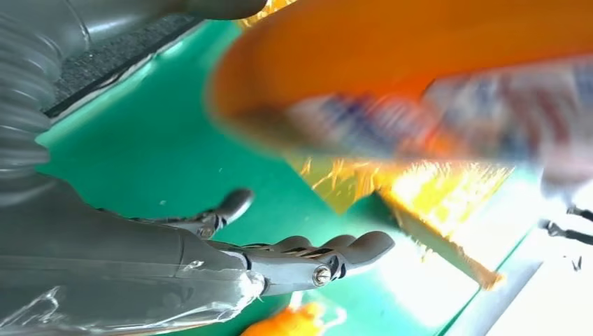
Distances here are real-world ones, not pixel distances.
- How far are the spot at (323, 306) and the spot at (372, 318) from each other? Answer in a sentence.
- A straight line from the spot at (323, 306) to the spot at (372, 318) would be 10.6 cm long.
- depth from camera for the spot at (372, 318)
Tell me briefly.
- The depth of the spot at (372, 318) is 44.6 cm.
- Find the depth of the spot at (323, 306). Answer in a sentence.
- From where the picture was taken, the spot at (323, 306) is about 39.0 cm away.
